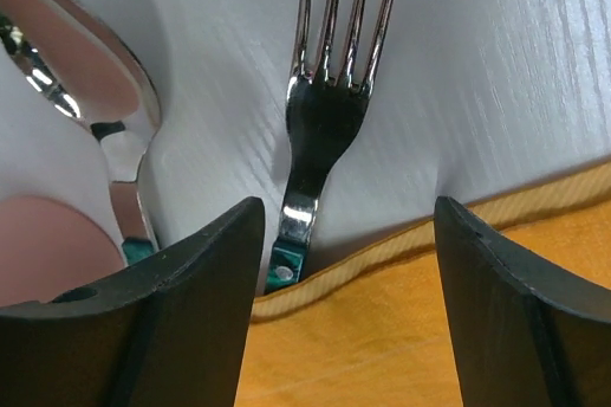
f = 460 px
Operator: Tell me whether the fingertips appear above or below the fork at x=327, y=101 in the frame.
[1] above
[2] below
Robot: 2
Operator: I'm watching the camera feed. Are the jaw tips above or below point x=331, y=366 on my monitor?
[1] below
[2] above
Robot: 2
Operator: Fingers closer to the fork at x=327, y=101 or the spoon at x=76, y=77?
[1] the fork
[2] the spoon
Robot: 1
